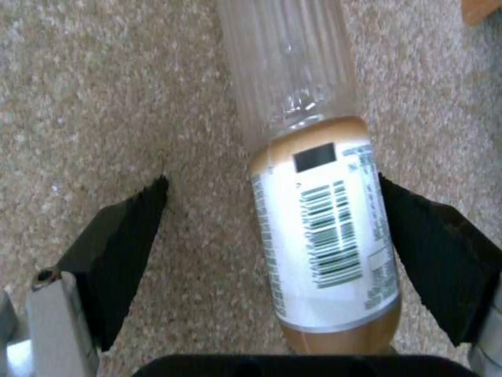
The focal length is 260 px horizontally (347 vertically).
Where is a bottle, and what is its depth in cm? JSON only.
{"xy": [321, 210], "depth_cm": 9.1}
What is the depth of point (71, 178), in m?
0.107
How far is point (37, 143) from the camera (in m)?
0.104
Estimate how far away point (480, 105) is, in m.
0.203
